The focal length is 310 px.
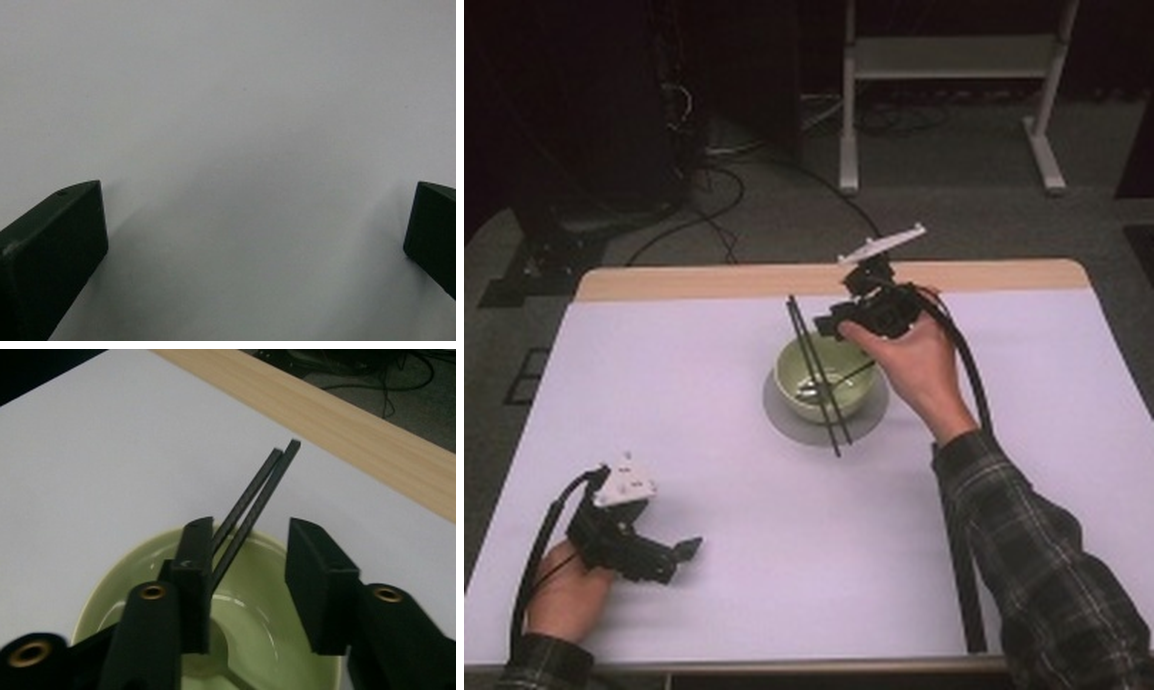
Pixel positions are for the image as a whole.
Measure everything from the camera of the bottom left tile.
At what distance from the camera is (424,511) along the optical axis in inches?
9.81

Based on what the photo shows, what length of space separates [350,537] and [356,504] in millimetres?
32

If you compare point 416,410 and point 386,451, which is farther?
point 416,410

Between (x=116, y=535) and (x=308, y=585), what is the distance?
204 millimetres

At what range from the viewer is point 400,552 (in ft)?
0.76

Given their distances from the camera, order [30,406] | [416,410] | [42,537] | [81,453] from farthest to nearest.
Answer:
1. [416,410]
2. [30,406]
3. [81,453]
4. [42,537]

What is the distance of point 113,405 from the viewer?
1.127ft

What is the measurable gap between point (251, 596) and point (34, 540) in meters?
0.19

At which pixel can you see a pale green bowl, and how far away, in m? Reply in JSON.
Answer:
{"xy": [114, 588], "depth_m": 0.163}

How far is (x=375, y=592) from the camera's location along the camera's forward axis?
0.225 ft

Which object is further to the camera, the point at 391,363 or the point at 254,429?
the point at 391,363

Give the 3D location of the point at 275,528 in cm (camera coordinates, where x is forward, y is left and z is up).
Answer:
(24.9, -3.8, -0.7)

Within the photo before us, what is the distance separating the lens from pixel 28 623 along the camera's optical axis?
0.714 ft

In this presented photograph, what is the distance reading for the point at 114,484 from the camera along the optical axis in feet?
0.93

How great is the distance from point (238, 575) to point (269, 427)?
0.18 meters

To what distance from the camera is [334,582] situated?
0.234ft

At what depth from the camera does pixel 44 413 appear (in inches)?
13.52

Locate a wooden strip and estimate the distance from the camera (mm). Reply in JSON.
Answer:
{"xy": [418, 456], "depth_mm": 308}

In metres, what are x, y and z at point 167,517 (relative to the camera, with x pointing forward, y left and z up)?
(0.259, 0.051, 0.002)
